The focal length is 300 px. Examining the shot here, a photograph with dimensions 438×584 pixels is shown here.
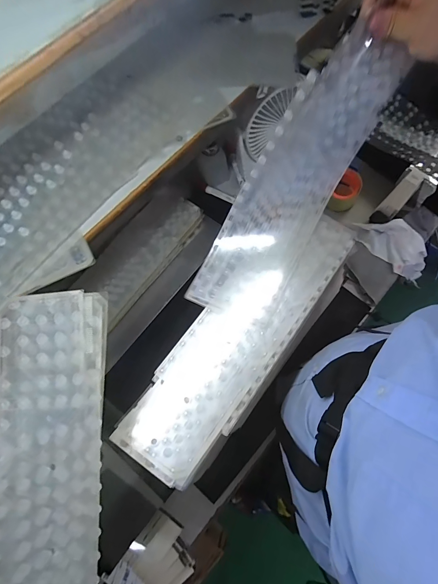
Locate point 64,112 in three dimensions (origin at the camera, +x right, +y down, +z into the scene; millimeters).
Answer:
(-210, -247, 490)

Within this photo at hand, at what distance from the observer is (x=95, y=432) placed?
297mm

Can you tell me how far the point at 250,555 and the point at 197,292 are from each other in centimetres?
119.5

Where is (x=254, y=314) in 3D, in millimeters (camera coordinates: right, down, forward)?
(51, 34, 405)

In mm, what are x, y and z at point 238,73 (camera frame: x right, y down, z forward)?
(38, -346, 523)

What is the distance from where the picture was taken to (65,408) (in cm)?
31.3

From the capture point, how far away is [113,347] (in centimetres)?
63.2

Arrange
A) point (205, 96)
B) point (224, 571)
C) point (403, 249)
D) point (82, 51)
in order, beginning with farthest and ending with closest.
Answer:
1. point (224, 571)
2. point (403, 249)
3. point (205, 96)
4. point (82, 51)

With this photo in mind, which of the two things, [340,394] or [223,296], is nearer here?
[340,394]

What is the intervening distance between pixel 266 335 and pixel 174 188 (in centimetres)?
45.5

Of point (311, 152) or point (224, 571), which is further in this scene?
point (224, 571)

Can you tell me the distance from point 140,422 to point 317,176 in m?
0.41

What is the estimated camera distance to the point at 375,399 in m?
0.26

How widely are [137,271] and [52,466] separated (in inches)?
15.94

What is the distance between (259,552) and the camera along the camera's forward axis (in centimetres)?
105.3

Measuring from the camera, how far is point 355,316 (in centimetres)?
60.0

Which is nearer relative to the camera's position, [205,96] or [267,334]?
[267,334]

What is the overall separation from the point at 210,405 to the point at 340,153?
38.7 cm

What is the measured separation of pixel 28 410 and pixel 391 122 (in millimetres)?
914

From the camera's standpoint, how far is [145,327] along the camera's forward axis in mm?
657

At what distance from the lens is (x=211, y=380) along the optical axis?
38.6 cm

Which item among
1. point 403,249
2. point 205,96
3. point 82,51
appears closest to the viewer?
point 82,51

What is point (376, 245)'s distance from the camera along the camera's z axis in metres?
0.64
